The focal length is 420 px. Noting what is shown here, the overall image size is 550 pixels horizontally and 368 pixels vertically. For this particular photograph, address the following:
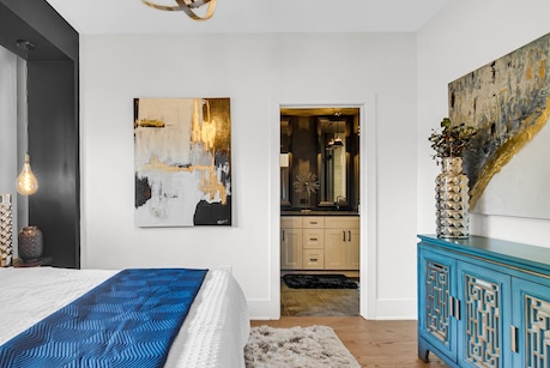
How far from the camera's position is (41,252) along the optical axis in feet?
10.6

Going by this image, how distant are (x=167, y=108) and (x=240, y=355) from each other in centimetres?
266

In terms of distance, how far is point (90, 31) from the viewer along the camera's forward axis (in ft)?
12.2

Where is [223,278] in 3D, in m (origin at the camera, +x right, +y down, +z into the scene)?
(-0.30, 0.54, 2.38)

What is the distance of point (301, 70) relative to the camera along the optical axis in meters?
3.95

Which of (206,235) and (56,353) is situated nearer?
(56,353)

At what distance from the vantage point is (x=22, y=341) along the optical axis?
127cm

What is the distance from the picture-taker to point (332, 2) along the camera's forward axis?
340 cm

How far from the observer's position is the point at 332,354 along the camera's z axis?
116 inches

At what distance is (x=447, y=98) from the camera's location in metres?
3.51

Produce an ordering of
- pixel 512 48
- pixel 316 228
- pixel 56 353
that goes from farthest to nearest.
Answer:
pixel 316 228, pixel 512 48, pixel 56 353

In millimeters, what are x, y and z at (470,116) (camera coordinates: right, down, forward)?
(1369, -473, 3112)

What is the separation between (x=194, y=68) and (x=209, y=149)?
0.77 metres

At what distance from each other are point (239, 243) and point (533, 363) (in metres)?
2.45

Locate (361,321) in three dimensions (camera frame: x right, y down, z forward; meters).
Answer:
(0.77, 1.26, 3.87)

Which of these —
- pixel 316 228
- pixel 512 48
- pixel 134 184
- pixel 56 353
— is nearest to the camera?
pixel 56 353

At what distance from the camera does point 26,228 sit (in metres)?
3.19

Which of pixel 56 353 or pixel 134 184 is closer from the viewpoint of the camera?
pixel 56 353

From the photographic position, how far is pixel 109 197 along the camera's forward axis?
3.77 metres

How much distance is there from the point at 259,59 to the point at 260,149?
84 cm

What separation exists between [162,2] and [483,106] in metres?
2.45

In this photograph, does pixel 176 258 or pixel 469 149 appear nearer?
pixel 469 149

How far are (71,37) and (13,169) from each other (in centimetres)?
128
